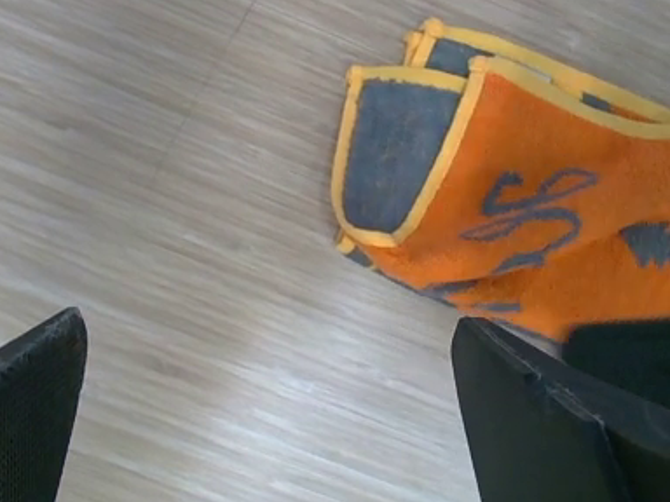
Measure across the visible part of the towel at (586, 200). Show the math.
True size ≈ 12.8 cm
Edges: (539, 333), (625, 92)
Size in pixels = √((625 - 539)² + (333 - 92)²) = 256 px
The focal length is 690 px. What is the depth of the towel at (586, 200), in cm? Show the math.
Distance = focal length · true size / size in pixels = 690 · 12.8 / 256 = 34.5 cm
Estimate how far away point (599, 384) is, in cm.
10.2
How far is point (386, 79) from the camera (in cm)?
33.0
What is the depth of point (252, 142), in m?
0.332
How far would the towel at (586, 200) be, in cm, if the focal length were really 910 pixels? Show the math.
Distance = focal length · true size / size in pixels = 910 · 12.8 / 256 = 45.5 cm
